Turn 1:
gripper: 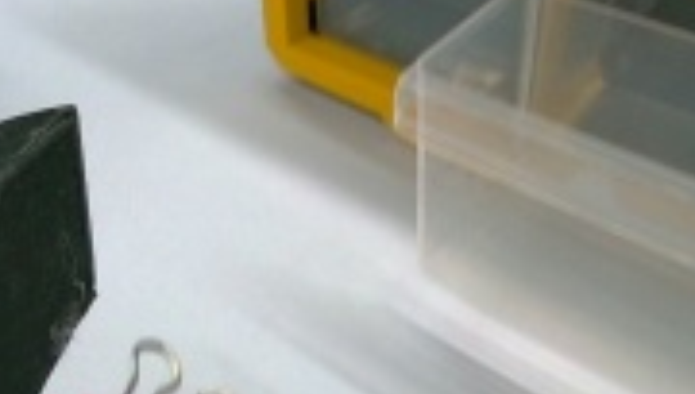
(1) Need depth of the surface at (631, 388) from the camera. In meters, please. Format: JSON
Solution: {"result_m": 0.268}
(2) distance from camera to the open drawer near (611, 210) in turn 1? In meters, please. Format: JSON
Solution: {"result_m": 0.191}
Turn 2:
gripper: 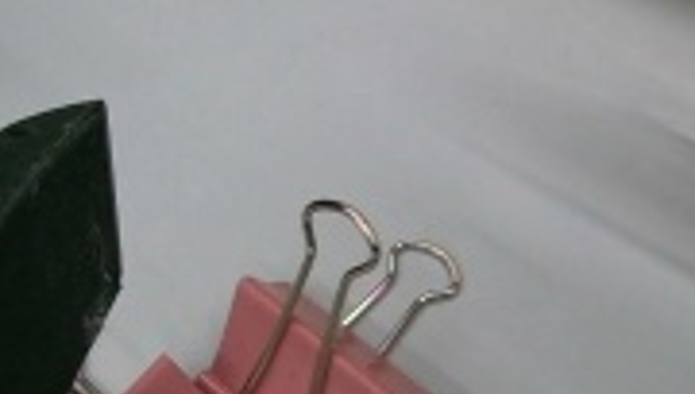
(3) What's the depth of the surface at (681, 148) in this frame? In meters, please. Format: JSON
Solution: {"result_m": 0.195}
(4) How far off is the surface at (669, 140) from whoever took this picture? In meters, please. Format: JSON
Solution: {"result_m": 0.196}
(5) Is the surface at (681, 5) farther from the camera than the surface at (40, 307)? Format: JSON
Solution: {"result": true}
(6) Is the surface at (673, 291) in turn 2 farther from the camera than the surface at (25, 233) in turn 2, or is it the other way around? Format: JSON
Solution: {"result": "surface at (673, 291) in turn 2"}
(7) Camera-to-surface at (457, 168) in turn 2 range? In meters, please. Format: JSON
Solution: {"result_m": 0.204}
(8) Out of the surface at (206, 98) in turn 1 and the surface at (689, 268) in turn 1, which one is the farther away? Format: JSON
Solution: {"result": "surface at (206, 98) in turn 1"}
